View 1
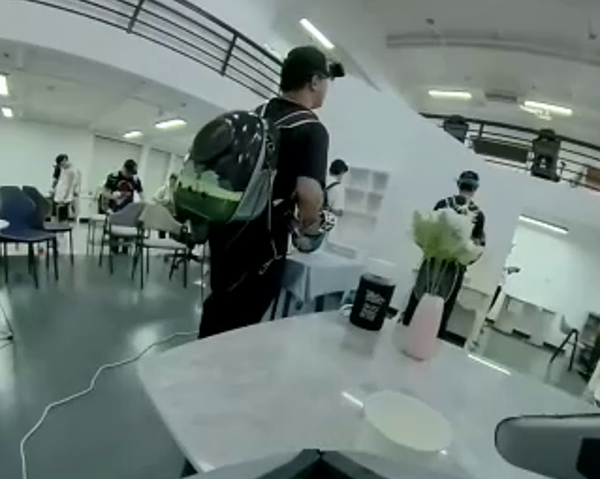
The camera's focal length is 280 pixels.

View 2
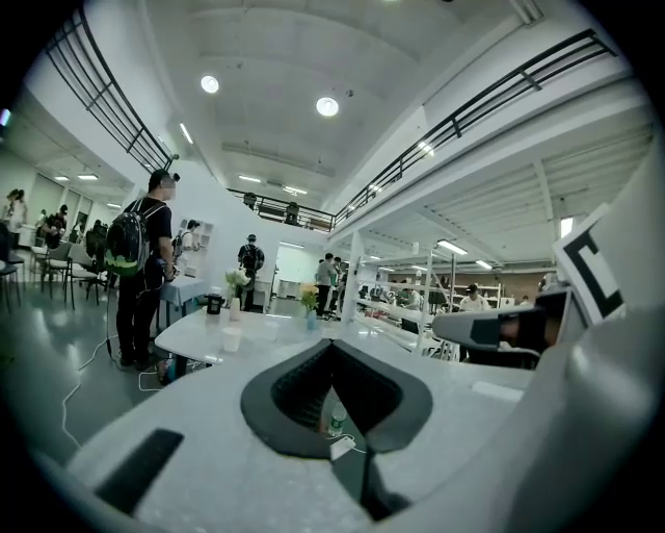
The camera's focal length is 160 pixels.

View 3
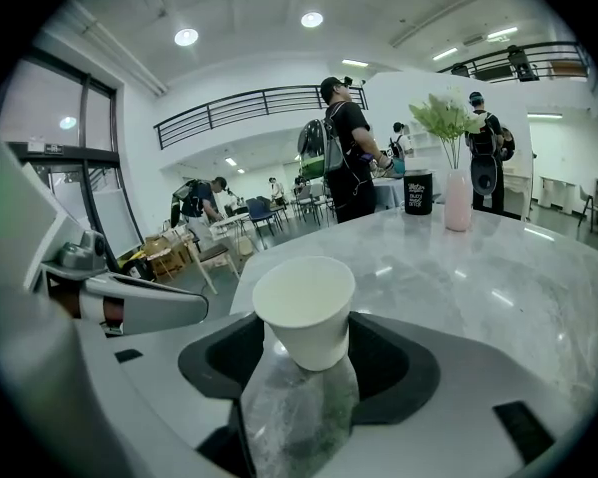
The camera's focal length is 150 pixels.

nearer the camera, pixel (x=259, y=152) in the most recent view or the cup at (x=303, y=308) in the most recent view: The cup at (x=303, y=308) in the most recent view.
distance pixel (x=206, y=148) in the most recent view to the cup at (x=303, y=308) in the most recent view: 15 feet.
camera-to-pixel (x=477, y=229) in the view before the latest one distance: 9 feet.
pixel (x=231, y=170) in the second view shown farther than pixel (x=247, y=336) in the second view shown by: 16 feet.
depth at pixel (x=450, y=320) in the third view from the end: 10 feet.
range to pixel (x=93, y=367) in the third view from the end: 4 feet.
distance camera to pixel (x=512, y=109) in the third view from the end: 16 feet.
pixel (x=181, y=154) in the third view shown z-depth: 10 feet.
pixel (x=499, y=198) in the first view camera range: 10 feet.
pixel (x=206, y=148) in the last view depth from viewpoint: 10 feet.
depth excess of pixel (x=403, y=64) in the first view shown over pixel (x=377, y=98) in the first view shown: 6 feet.
